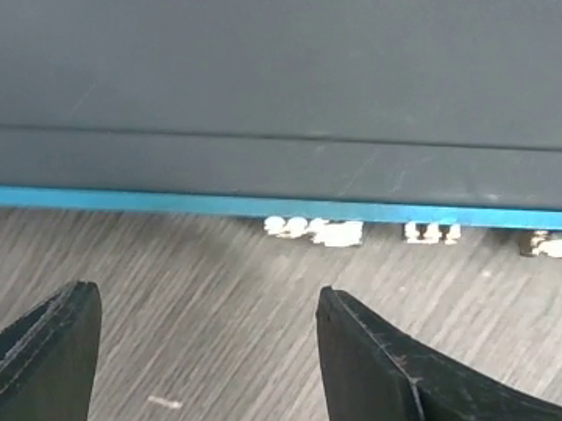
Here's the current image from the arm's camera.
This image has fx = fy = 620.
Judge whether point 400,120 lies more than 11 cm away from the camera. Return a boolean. True
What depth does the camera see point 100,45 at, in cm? About 16.0 cm
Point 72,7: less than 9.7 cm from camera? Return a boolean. False
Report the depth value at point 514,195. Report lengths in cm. About 16.7 cm
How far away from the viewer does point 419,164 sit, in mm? About 165 mm
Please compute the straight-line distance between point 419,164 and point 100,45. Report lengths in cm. About 9.0 cm
